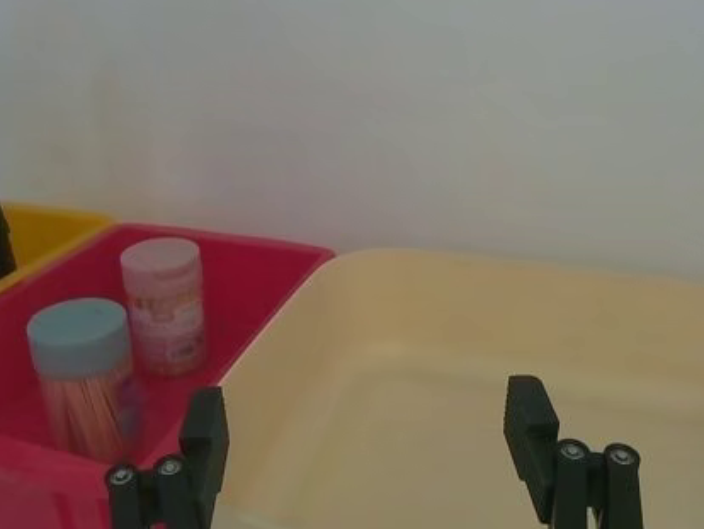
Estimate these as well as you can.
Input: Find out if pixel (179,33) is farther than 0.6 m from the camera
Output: no
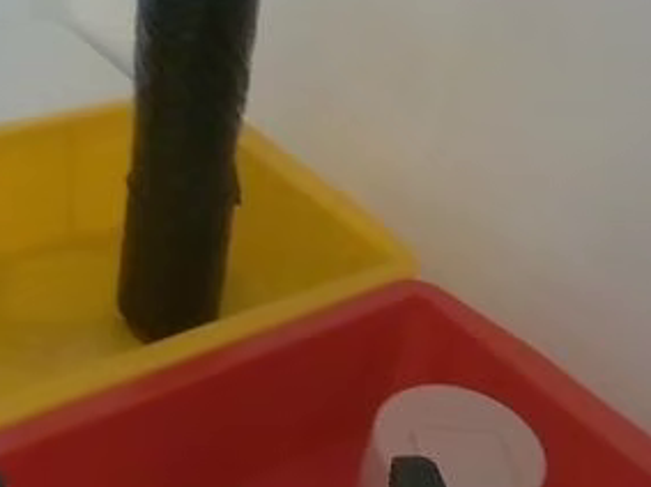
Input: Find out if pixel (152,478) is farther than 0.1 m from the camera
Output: yes
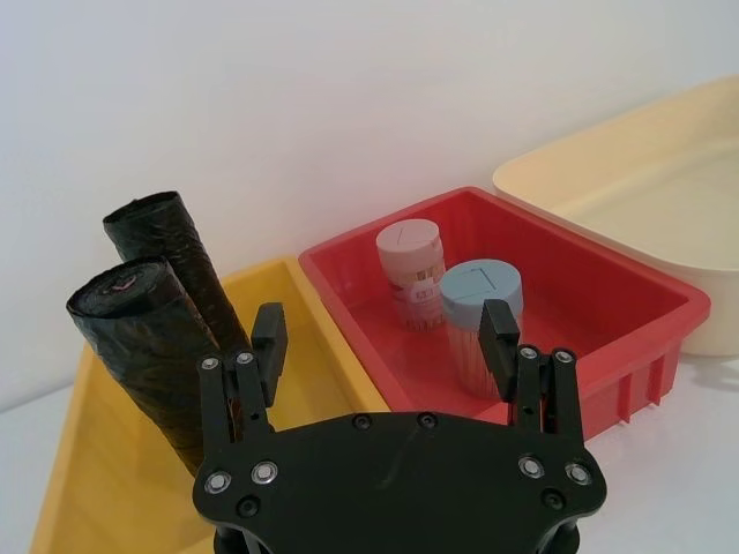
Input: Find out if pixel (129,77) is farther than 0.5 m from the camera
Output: no
